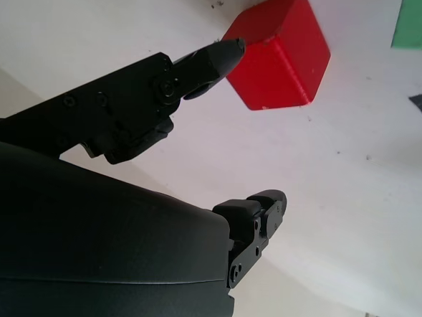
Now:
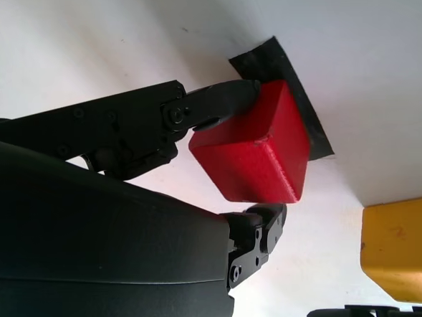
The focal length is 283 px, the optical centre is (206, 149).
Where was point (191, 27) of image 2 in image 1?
[375, 76]
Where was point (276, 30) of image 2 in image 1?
out of view
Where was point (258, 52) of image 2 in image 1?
out of view
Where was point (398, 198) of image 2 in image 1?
out of view
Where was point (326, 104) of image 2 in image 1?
out of view
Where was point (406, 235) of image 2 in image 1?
out of view
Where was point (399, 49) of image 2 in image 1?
out of view
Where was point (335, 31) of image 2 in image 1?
out of view
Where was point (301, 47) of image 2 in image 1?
out of view
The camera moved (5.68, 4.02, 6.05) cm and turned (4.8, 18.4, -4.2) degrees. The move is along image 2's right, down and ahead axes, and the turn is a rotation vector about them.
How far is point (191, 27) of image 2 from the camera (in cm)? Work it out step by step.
In image 1: (375, 76)
Lens distortion: small
With the camera's turn undone = (375, 76) rotated by (-4.8, -18.4, 4.2) degrees = (270, 116)
Disparity in y = 116 - 27 = 89 px
Pixels from centre = 116 - 149 = -33 px
Depth = (focal length × move down - pixels from centre × move ahead) / disparity = (283 × 4.02 - (-33) × 6.05) / 89 = (1137.66 - (-199.65)) / 89 = 1337.31 / 89 = 15.0 cm
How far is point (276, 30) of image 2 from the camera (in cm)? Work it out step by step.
In image 1: out of view, so can't triangulate
Estimated depth ≈ 13.5 cm
